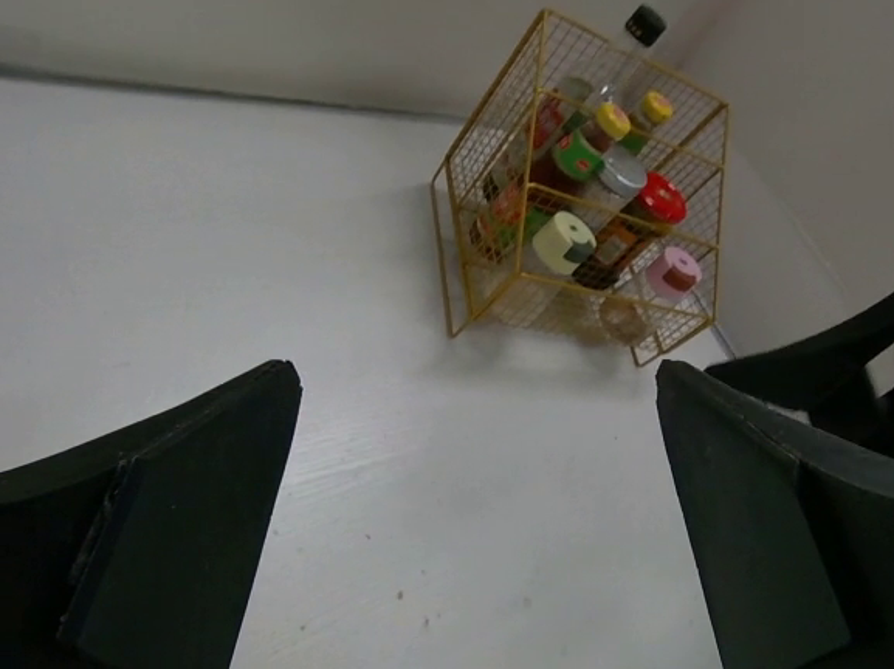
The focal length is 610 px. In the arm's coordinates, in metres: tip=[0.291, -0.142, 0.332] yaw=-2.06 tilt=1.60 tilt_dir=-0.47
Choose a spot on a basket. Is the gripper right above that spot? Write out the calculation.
Basket: at (501, 288)
Where the gripper would land: (221, 635)
Error right in the image ≈ 0.135 m
Error up in the image ≈ 0.261 m
Image right, in the arm's axes = (cos(yaw), sin(yaw)) = (cos(-2.06), sin(-2.06)) = (-0.470, -0.883)
Image up, in the arm's axes = (-sin(yaw), cos(yaw)) = (0.883, -0.470)
Move = error right × image right + error up × image up = 0.135 × (-0.470, -0.883) + 0.261 × (0.883, -0.470) = (0.167, -0.242) m
Target = tip + move = (0.291, -0.142) + (0.167, -0.242) = (0.458, -0.384) m
Distance to move = √(0.167² + (-0.242)²) = 0.294 m
Lined up (within 0.02 m)? 0.294 ≥ 0.02, so no
